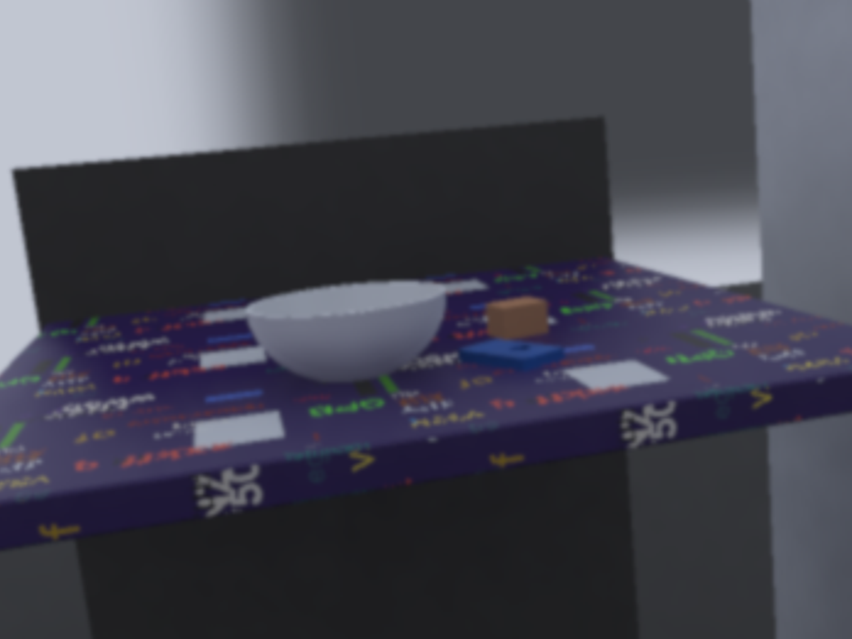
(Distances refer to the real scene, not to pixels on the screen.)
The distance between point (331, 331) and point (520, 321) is 21.5 centimeters.
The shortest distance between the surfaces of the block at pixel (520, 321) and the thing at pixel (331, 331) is 7.0 centimeters.
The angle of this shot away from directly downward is 80°.
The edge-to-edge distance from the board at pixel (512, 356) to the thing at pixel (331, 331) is 2.2 centimeters.
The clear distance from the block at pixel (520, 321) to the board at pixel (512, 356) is 4.2 centimeters.
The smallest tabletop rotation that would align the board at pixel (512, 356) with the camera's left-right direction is 52°.
